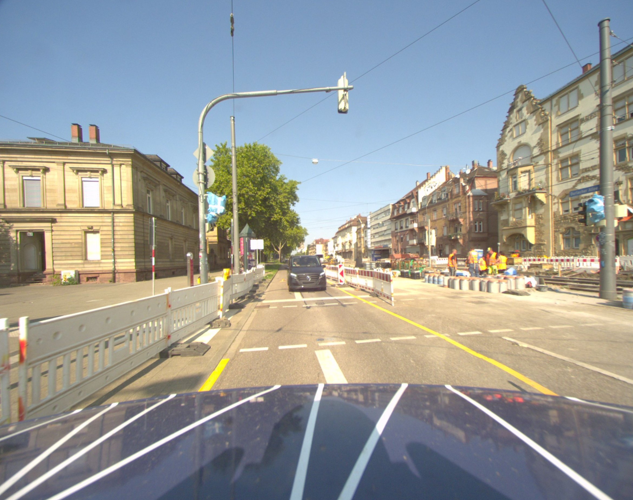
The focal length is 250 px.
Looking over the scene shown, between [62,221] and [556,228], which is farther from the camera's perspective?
[556,228]

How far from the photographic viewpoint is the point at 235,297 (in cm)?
947

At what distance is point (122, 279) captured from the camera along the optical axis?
60.5ft

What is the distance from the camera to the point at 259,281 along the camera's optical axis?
1640 cm

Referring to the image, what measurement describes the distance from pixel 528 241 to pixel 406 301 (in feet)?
95.8

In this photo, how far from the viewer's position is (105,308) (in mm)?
8812

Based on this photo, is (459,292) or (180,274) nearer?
(459,292)

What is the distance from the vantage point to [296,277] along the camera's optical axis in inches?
465

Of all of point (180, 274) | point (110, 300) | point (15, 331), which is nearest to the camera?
point (15, 331)

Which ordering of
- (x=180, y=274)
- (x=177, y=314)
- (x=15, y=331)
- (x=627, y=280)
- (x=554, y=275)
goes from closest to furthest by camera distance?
(x=177, y=314) < (x=15, y=331) < (x=627, y=280) < (x=554, y=275) < (x=180, y=274)

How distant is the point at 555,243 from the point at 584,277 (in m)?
15.1

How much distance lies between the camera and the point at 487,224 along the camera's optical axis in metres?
39.1

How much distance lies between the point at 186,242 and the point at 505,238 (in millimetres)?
39228

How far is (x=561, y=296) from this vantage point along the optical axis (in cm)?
892

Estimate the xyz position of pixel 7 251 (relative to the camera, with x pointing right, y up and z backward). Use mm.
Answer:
(-21420, -116, -17713)

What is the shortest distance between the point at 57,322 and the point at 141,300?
374 centimetres

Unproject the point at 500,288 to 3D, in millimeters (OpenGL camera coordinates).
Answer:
(7213, -1511, -9413)

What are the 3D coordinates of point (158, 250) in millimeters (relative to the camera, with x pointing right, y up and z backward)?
(-13885, -63, -22128)

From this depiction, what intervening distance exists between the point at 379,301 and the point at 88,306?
36.1ft

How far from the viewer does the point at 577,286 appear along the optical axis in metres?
12.7

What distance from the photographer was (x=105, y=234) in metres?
18.5

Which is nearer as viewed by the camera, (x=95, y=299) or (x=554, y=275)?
(x=95, y=299)

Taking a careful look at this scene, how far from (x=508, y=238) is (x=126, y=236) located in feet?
133
